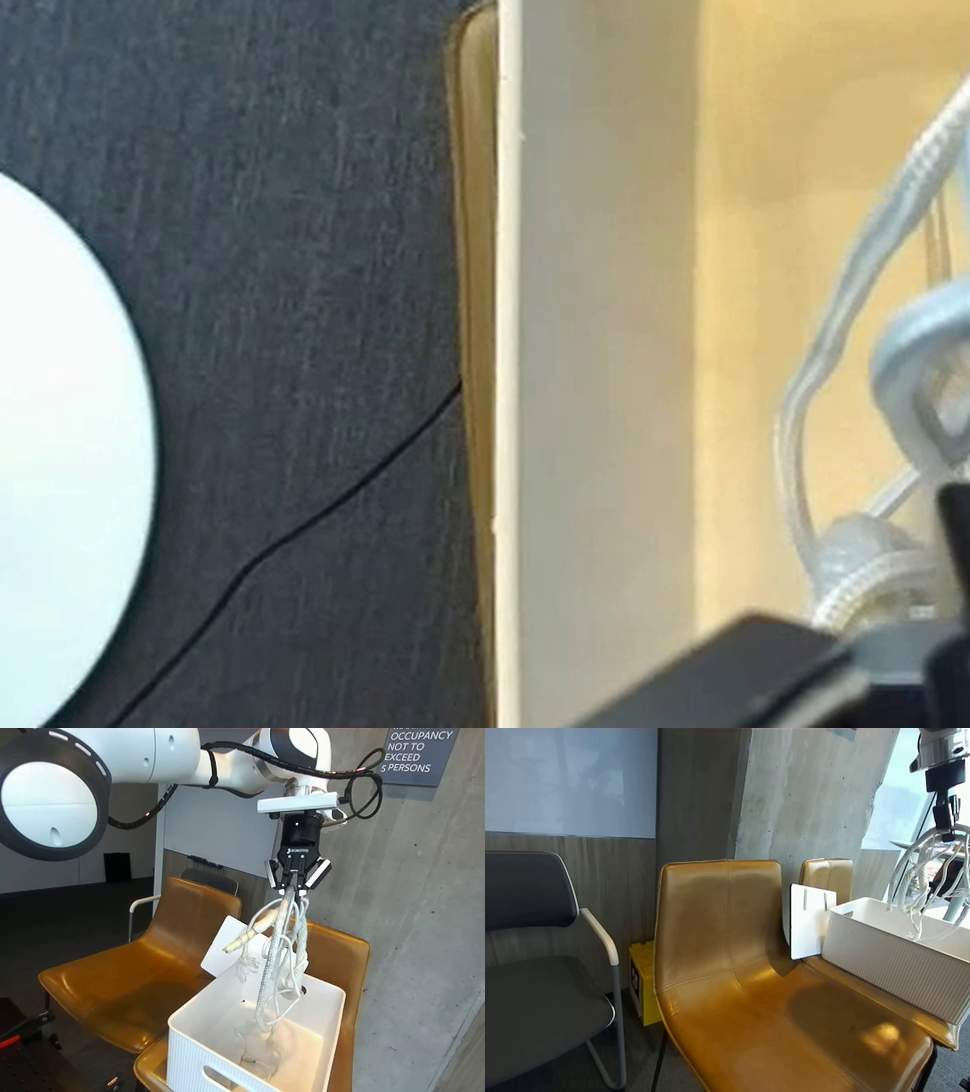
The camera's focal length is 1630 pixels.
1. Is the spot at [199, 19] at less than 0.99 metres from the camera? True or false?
false
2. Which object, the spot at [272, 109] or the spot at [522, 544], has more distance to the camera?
spot at [272, 109]
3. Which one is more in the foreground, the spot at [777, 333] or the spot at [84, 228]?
spot at [777, 333]
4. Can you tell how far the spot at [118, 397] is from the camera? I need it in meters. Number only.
1.51
